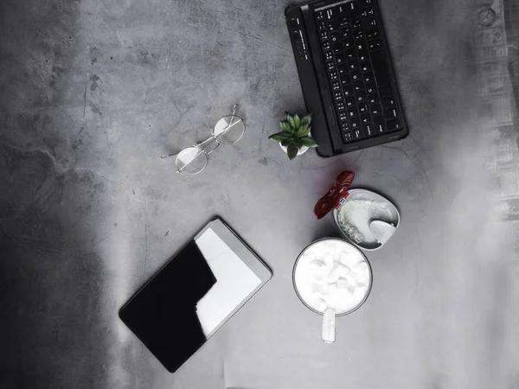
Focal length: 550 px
width of the white tablet in scene: 12.2cm
gripper opening for the small white dish: 8.6cm
the white ceramic mug est. width: 11.2cm
